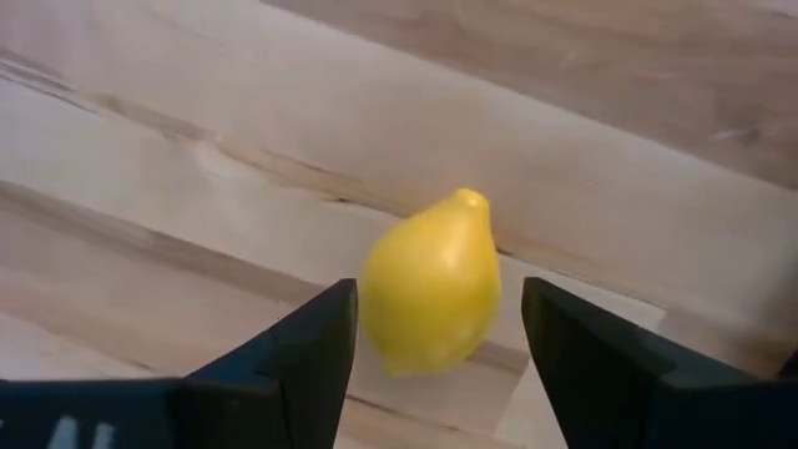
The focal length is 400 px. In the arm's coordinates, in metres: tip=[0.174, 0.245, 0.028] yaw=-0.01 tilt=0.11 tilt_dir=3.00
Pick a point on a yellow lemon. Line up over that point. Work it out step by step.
Yellow lemon: pixel (429, 299)
Spot straight below the gripper: (440, 281)
Error right in the image ≈ -0.003 m
Error up in the image ≈ -0.005 m
Image right, in the arm's axes = (cos(yaw), sin(yaw)) = (cos(-0.01), sin(-0.01)) = (1.000, -0.010)
Image up, in the arm's axes = (-sin(yaw), cos(yaw)) = (0.010, 1.000)
Move = error right × image right + error up × image up = -0.003 × (1.000, -0.010) + (-0.005) × (0.010, 1.000) = (-0.003, -0.005) m
Goal = tip + move = (0.174, 0.245) + (-0.003, -0.005) = (0.171, 0.240) m
Distance to move = √((-0.003)² + (-0.005)²) = 0.006 m
Lined up to begin with (within 0.02 m)? 0.006 < 0.02, so yes
